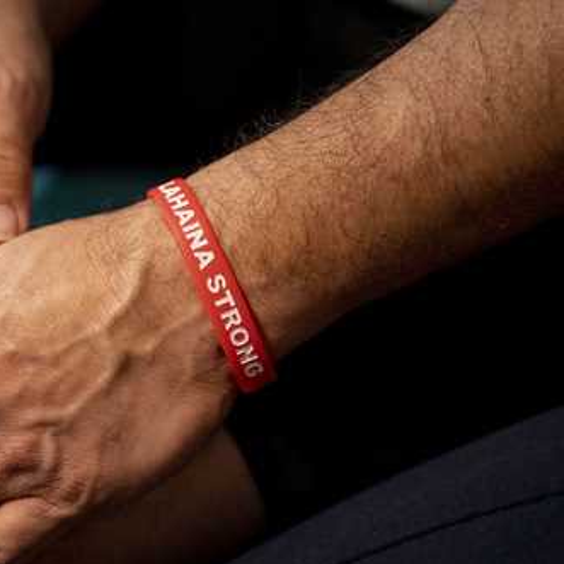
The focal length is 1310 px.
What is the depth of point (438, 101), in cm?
36.6
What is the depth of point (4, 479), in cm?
38.2
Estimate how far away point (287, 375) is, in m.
0.44
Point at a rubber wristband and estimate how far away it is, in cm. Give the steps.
Pixel: (217, 285)
Opposite edges: (169, 181), (263, 385)
Size in pixels = sqrt((263 - 169)^2 + (385 - 181)^2) = 225 px
Actual size ≈ 6.5 cm
Distance from the camera = focal length * actual size / size in pixels = 1310 * 6.5 / 225 = 37.8 cm
